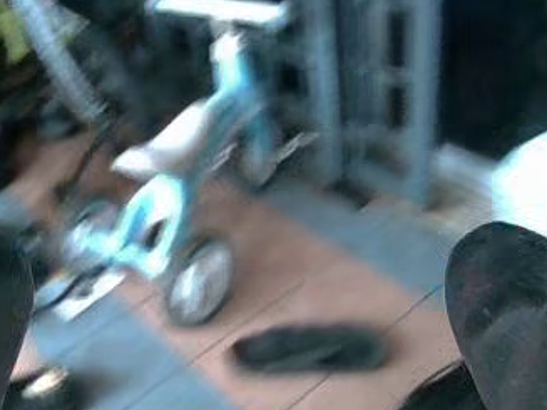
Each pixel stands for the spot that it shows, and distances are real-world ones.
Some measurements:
How far does the point at (447, 225) sit from the point at (385, 355)? -> It's about 32.2 centimeters.
Pick the farther one: the point at (447, 225) or the point at (340, 377). -> That would be the point at (447, 225).
Say the depth of the point at (203, 164). -> 120.0 centimeters, roughly.
Determine the distance from the point at (203, 164) to the point at (300, 370). -> About 39.6 centimeters apart.
Depth to the point at (300, 370), please. -> The camera is 106.3 centimeters from the point at (300, 370).
What distance is the point at (109, 400) from the camera at? -> About 106.5 centimeters.
Can you measure the point at (109, 400) to the point at (340, 377)? -> approx 37.2 centimeters
distance camera the point at (219, 266) -> Around 113.9 centimeters.
